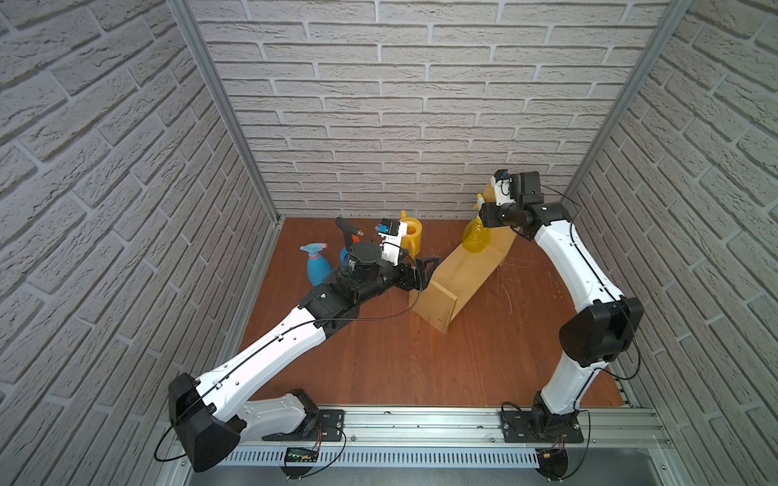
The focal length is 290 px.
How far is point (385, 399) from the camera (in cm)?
79.9
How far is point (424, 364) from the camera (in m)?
0.858
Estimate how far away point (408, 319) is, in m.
0.947
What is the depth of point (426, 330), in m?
0.927
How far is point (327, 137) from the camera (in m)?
0.991
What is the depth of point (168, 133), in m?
0.686
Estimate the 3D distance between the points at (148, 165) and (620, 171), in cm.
125.1
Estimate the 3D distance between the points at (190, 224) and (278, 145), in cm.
40.1
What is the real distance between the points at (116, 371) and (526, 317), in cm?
103.2
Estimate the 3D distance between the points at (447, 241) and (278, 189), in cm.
69.8
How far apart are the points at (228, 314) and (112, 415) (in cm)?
39.9
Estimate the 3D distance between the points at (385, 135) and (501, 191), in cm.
45.8
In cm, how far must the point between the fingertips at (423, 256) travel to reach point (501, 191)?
26.2
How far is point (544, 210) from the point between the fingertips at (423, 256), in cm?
27.0
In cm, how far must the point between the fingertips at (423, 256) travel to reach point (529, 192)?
27.3
